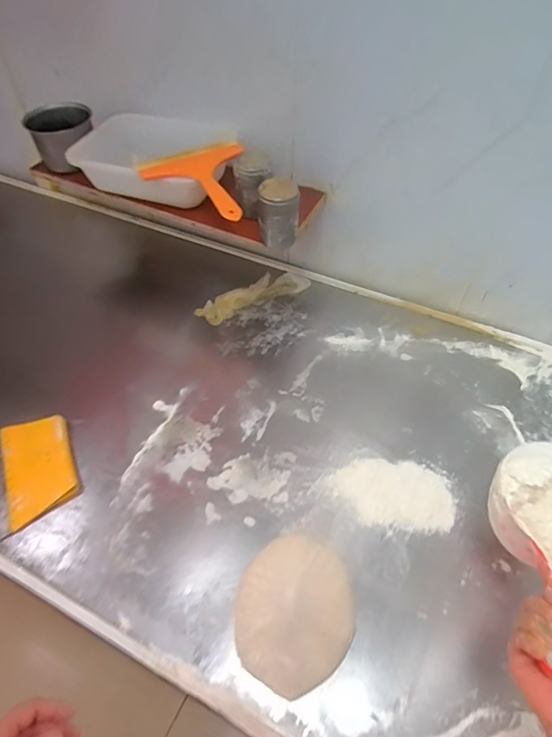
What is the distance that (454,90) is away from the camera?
31.34 inches

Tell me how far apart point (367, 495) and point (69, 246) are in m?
1.235

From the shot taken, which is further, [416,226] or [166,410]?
[416,226]

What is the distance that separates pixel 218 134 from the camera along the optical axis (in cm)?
101.2

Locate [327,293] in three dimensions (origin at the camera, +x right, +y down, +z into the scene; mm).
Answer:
(116, -170, 1029)

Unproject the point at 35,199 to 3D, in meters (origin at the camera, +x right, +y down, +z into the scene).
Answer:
(-0.722, -0.508, 1.360)

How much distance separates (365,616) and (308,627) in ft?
0.336

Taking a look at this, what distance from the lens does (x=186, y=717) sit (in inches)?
48.45

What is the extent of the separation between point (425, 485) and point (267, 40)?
89.7cm

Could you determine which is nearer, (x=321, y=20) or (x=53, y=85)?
(x=321, y=20)

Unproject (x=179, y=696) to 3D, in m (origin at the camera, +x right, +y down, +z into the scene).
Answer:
(-0.265, 0.902, 1.249)

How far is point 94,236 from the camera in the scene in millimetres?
1475

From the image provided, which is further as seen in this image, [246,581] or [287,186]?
[287,186]

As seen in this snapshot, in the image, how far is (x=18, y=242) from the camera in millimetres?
1360

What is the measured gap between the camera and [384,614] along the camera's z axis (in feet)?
2.003

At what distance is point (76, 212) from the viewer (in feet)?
4.693

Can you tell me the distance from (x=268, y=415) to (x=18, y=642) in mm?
1300

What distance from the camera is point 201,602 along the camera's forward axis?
622 mm

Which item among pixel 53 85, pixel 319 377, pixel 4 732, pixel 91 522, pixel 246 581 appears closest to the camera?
pixel 4 732

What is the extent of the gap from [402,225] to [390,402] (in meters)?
0.381

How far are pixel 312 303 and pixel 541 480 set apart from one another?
60.3cm

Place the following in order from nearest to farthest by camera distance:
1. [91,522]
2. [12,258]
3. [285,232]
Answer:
[91,522], [285,232], [12,258]

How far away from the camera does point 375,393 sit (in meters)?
0.850
